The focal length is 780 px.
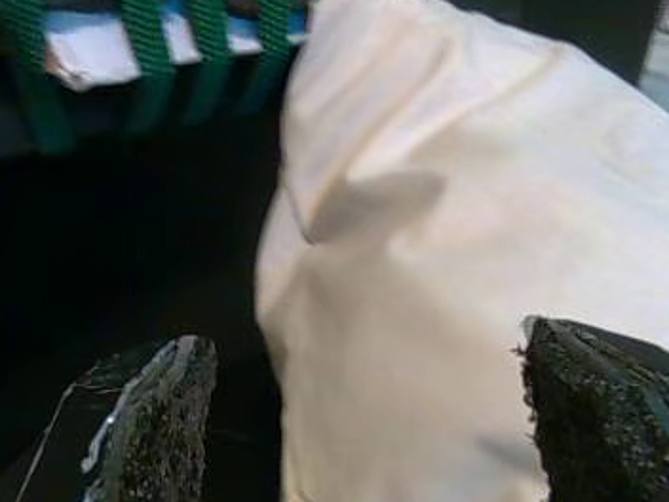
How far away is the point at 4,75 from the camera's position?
0.300m

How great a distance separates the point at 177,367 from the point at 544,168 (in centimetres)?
20.3

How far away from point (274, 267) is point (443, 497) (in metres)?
0.167

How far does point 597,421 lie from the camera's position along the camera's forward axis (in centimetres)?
8.3

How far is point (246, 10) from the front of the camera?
340 mm

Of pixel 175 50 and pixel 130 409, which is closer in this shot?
pixel 130 409

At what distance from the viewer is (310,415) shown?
0.264m

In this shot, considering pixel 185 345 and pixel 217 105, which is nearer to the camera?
pixel 185 345

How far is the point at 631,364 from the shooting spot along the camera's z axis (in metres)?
0.084

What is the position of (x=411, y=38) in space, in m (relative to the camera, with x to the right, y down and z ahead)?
(0.033, -0.092, 0.341)

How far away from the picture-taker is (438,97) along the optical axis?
1.047 feet

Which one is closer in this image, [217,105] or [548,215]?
[548,215]

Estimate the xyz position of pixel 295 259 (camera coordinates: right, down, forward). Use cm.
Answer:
(-1.7, 0.4, 32.8)

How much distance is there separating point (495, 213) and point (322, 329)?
2.92 inches

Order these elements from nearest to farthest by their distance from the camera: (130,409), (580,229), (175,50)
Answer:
(130,409), (580,229), (175,50)

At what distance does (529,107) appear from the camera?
0.309 m

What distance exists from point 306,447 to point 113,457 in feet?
0.641

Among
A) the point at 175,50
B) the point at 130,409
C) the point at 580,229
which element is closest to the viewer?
the point at 130,409

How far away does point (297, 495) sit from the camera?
0.838 feet

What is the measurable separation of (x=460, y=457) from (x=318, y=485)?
0.068 metres

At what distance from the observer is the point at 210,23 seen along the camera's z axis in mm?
328

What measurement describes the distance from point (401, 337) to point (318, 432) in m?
0.048

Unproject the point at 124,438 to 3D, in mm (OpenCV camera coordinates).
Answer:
(-20, 18, 73)
